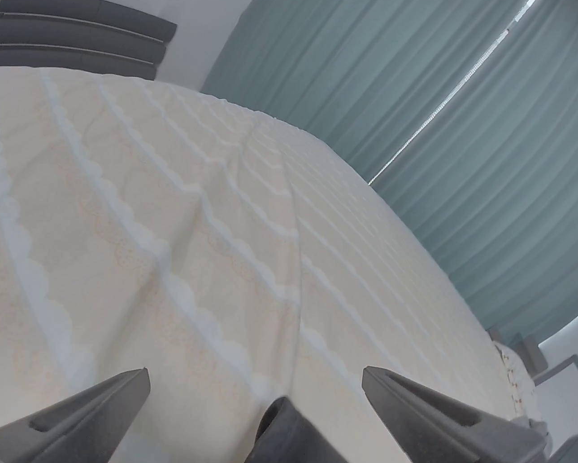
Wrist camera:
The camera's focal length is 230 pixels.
the spot at pixel (x=215, y=91) camera range: 1910 mm.
larger camera distance the spot at pixel (x=338, y=133) or the spot at pixel (x=262, y=234): The spot at pixel (x=338, y=133).
the spot at pixel (x=80, y=142) vs the spot at pixel (x=176, y=391) closest: The spot at pixel (x=176, y=391).
distance the spot at pixel (x=262, y=234) to the spot at pixel (x=338, y=133): 1458 mm.
the spot at pixel (x=217, y=343) distance from viewpoint: 129 mm.
